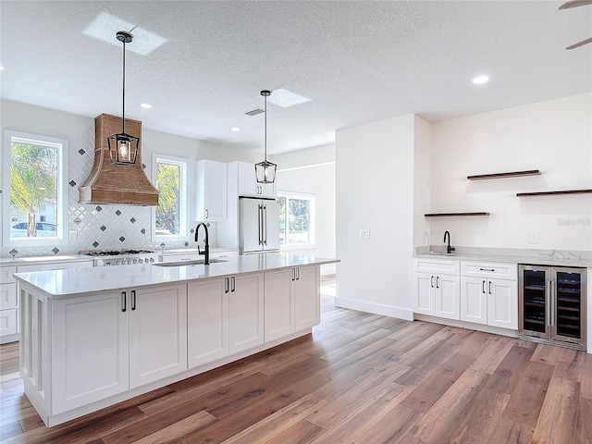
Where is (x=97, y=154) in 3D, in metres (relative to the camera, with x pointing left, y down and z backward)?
(2.63, -0.89, -4.69)

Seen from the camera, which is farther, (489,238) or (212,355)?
(489,238)

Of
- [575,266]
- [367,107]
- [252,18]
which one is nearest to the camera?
[252,18]

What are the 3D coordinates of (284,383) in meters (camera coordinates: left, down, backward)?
(0.09, 1.27, -2.78)

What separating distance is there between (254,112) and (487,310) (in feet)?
11.9

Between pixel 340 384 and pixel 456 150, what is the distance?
3.53 meters

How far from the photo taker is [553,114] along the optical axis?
4035 mm

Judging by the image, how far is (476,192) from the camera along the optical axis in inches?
182

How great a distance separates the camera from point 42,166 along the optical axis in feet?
14.5

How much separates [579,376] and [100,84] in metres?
5.10

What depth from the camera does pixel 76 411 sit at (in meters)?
2.25

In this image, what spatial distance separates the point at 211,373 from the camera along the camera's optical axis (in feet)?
9.73

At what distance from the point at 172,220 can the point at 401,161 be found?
3613 mm

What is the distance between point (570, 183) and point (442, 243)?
158 cm

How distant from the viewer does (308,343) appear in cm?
371

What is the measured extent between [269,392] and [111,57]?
119 inches

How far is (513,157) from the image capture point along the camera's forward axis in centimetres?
433

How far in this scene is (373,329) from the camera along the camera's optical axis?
4.18 meters

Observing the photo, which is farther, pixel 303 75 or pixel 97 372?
pixel 303 75

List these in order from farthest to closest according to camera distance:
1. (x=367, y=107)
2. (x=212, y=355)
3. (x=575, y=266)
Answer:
(x=367, y=107), (x=575, y=266), (x=212, y=355)

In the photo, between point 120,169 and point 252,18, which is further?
point 120,169

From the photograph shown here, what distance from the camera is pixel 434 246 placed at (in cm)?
495

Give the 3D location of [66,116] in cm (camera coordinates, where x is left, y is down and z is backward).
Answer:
(295, -136, -454)
